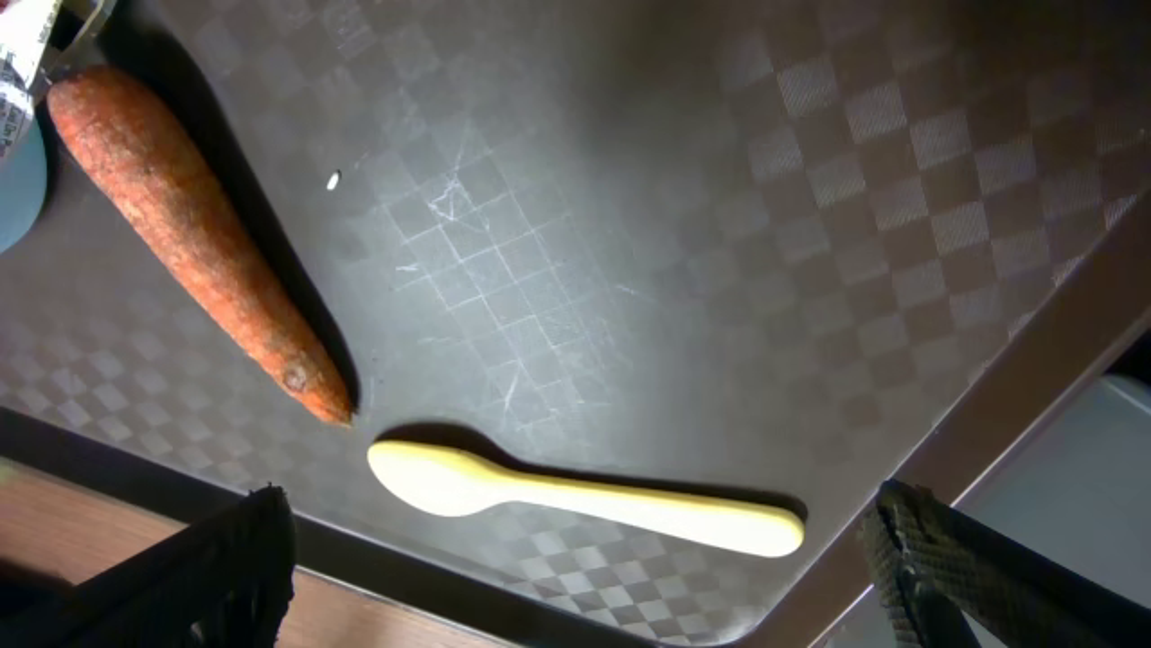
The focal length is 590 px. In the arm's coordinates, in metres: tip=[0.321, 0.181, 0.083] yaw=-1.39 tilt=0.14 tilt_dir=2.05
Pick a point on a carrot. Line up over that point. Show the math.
Carrot: pixel (130, 144)
Where the gripper would land: (612, 300)
Error right in the picture ≈ -0.126 m
Error up in the picture ≈ 0.046 m
Picture right, in the arm's axes = (cos(yaw), sin(yaw)) = (cos(-1.39), sin(-1.39)) = (0.180, -0.984)
Picture up, in the arm's axes = (-sin(yaw), cos(yaw)) = (0.984, 0.180)
Move = error right · picture right + error up · picture up = -0.126 · (0.180, -0.984) + 0.046 · (0.984, 0.180) = (0.023, 0.132) m
Target = tip + move = (0.321, 0.181) + (0.023, 0.132) = (0.344, 0.313) m
Length of the move = √(0.023² + 0.132²) = 0.134 m
Lined up before the move (within 0.02 m)? 0.134 ≥ 0.02, so no
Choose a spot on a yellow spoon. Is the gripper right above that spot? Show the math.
Yellow spoon: pixel (450, 483)
Where the gripper would land: (612, 300)
Error right in the picture ≈ -0.057 m
Error up in the picture ≈ -0.077 m
Picture right, in the arm's axes = (cos(yaw), sin(yaw)) = (cos(-1.39), sin(-1.39)) = (0.180, -0.984)
Picture up, in the arm's axes = (-sin(yaw), cos(yaw)) = (0.984, 0.180)
Move = error right · picture right + error up · picture up = -0.057 · (0.180, -0.984) + (-0.077) · (0.984, 0.180) = (-0.086, 0.042) m
Target = tip + move = (0.321, 0.181) + (-0.086, 0.042) = (0.235, 0.223) m
Length of the move = √((-0.086)² + 0.042²) = 0.096 m
Lined up (within 0.02 m)? 0.096 ≥ 0.02, so no
